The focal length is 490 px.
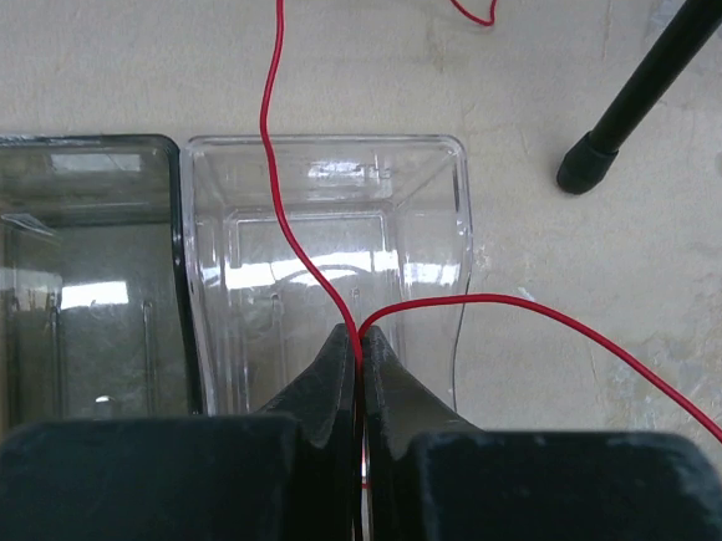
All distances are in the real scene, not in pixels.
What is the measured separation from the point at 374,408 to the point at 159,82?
6.72 inches

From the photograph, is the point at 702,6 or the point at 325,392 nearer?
the point at 325,392

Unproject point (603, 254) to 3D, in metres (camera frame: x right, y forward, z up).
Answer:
(0.110, 0.221, 0.007)

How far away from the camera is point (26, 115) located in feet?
0.61

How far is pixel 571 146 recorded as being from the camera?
22.4cm

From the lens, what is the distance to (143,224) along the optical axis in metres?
0.19

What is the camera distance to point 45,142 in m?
0.12

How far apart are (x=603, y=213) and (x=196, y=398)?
0.19m

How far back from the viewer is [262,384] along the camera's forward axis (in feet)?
0.62

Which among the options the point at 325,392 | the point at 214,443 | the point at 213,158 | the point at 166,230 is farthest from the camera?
the point at 166,230

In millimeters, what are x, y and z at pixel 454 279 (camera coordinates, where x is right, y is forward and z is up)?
(40, 208, -4)

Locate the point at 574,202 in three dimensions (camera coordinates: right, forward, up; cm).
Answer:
(9.7, 22.1, 3.1)

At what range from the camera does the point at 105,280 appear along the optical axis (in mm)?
183

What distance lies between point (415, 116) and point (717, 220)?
0.16 metres

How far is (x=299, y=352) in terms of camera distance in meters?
0.19

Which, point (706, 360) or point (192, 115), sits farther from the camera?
point (706, 360)

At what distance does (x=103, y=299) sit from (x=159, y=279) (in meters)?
0.02

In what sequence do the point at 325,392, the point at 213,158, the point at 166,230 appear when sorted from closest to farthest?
1. the point at 325,392
2. the point at 213,158
3. the point at 166,230

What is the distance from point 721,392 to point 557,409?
0.09 m

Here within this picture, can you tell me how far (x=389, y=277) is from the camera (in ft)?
0.67

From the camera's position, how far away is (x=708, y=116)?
23.9 centimetres

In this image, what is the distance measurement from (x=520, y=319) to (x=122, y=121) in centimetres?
18.2

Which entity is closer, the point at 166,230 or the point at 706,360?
the point at 166,230
